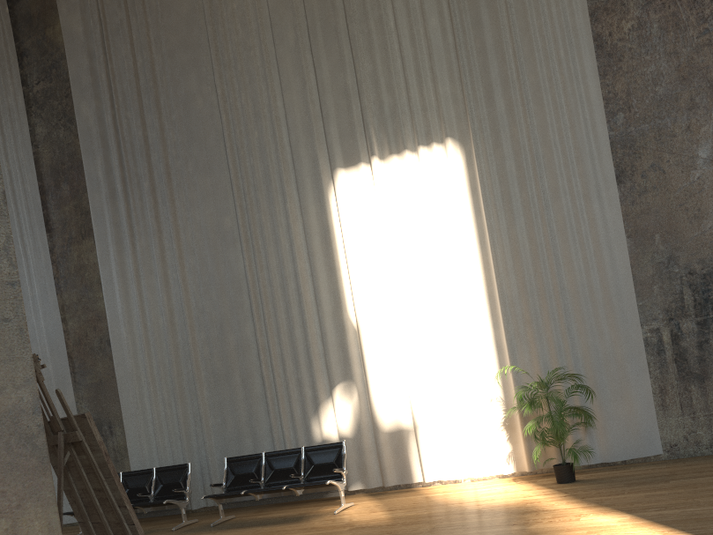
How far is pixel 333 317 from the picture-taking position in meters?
10.7

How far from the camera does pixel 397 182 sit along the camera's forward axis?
10.5 meters

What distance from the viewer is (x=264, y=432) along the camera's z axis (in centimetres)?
1101

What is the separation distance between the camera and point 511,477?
972 centimetres

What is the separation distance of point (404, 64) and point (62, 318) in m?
6.77

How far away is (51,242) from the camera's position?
1294cm

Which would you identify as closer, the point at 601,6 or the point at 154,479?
the point at 601,6

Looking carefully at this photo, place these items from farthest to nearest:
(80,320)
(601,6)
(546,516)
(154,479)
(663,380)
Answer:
(80,320)
(154,479)
(601,6)
(663,380)
(546,516)

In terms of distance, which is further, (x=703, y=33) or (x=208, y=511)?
(x=208, y=511)

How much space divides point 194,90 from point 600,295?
6514 mm

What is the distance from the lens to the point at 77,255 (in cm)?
1271

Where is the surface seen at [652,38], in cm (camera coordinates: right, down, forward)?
(351, -268, 959)

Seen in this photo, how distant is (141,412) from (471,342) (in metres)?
5.29

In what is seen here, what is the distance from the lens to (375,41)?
1080cm

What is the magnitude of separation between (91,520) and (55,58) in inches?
427

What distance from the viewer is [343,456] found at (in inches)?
379

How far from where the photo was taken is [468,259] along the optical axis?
10000mm

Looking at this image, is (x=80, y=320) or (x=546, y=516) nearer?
(x=546, y=516)

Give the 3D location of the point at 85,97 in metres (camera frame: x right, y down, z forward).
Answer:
(-4.15, -2.56, 12.64)

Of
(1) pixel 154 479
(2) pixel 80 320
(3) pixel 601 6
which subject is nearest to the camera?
(3) pixel 601 6

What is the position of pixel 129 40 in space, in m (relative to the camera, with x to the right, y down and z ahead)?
(-3.37, -3.31, 12.33)

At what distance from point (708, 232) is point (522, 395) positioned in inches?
114

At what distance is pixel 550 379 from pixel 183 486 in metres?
5.24
